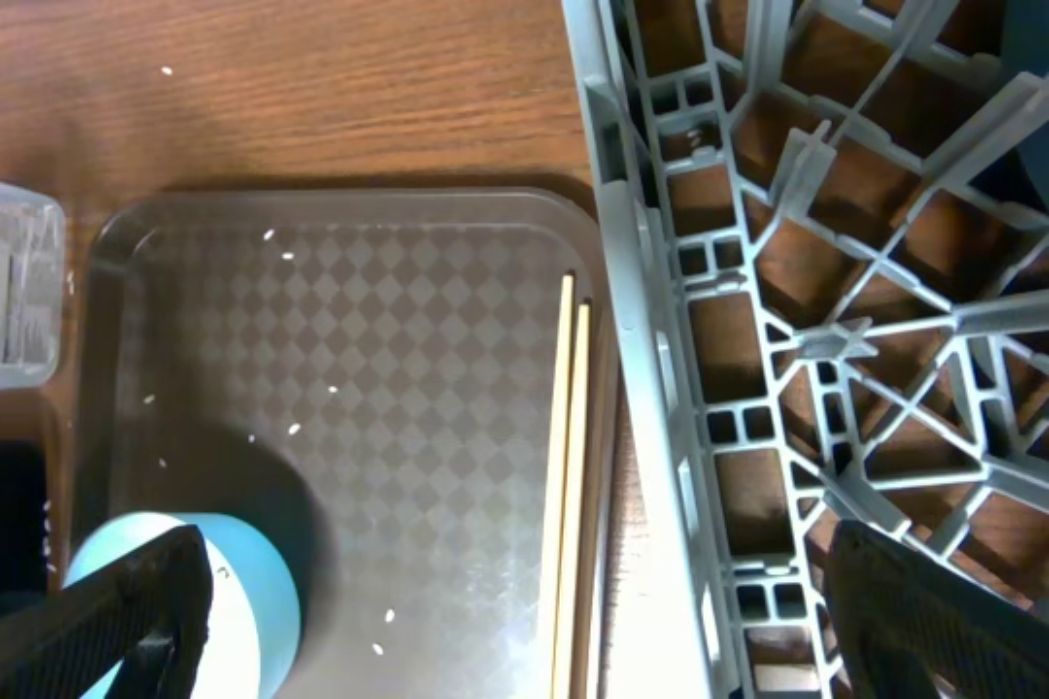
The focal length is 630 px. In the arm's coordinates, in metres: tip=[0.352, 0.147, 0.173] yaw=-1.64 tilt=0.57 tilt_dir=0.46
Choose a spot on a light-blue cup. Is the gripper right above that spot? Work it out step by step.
Light-blue cup: at (253, 612)
Spot straight below the gripper: (655, 452)
Offset right in the image ≈ -0.177 m
Offset up in the image ≈ -0.076 m
Image right, in the arm's axes = (cos(yaw), sin(yaw)) = (cos(-1.64), sin(-1.64)) = (-0.069, -0.998)
Image up, in the arm's axes = (-sin(yaw), cos(yaw)) = (0.998, -0.069)
Move = offset right × image right + offset up × image up = -0.177 × (-0.069, -0.998) + (-0.076) × (0.998, -0.069) = (-0.064, 0.182) m
Target = tip + move = (0.352, 0.147) + (-0.064, 0.182) = (0.288, 0.329) m
Distance to move = √((-0.064)² + 0.182²) = 0.193 m
Lined up (within 0.02 m)? 0.193 ≥ 0.02, so no
